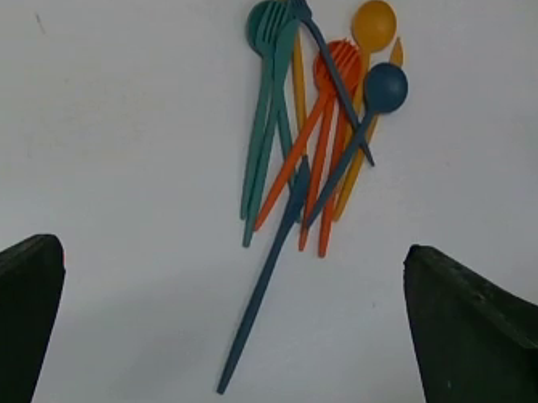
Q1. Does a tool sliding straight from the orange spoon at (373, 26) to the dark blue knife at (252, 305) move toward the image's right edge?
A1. No

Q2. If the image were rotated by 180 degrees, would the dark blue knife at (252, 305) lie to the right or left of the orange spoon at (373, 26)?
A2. Right

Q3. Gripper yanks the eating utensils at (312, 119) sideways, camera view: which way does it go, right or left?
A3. Left

